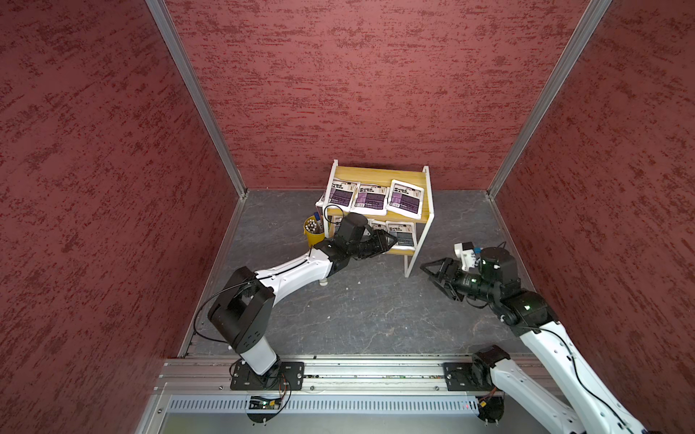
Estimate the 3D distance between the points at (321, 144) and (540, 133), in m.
0.822
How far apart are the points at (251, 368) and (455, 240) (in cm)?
83.1
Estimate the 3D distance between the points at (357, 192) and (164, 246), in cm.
58.6
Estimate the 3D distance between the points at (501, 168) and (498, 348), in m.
0.780
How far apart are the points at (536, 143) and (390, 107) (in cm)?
56.9
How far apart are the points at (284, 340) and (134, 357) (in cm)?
37.3
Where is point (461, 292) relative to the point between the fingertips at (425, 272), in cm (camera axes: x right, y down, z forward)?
6.4, 3.0, -8.6
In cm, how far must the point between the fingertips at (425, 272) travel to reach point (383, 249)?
13.0
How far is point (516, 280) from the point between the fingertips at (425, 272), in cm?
23.0
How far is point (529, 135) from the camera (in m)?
1.016
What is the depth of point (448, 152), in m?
1.109
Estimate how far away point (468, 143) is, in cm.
107.3
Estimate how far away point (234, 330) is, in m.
0.455
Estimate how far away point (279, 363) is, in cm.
67.8
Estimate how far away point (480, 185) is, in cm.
125.4
